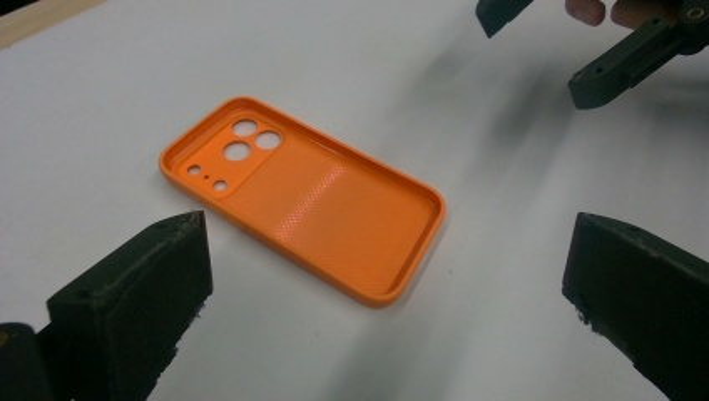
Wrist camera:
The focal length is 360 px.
Prompt: What distance separates the surface at <487, 338> from the camera?
A: 30.7 centimetres
B: 17.0 centimetres
C: 5.2 centimetres
D: 9.4 centimetres
Response: B: 17.0 centimetres

Prompt: How far is the surface at <186, 127> located from the orange case at <305, 194>?
A: 4.2 centimetres
B: 6.4 centimetres
C: 9.9 centimetres
Response: C: 9.9 centimetres

Prompt: How much farther than the orange case at <305, 194> is the surface at <161, 47> from the camera?
A: 8.2 centimetres
B: 17.7 centimetres
Response: A: 8.2 centimetres

Prompt: what depth is the surface at <186, 127> at
A: 23.9 centimetres
B: 33.6 centimetres
Response: A: 23.9 centimetres

Prompt: What's farther from the viewpoint: the surface at <601, 306> or the surface at <92, 47>?
A: the surface at <601, 306>
B: the surface at <92, 47>
Response: B: the surface at <92, 47>

Prompt: Find the distance between the surface at <147, 271> and the camera.
A: 6.4 centimetres
B: 9.7 centimetres
Response: A: 6.4 centimetres

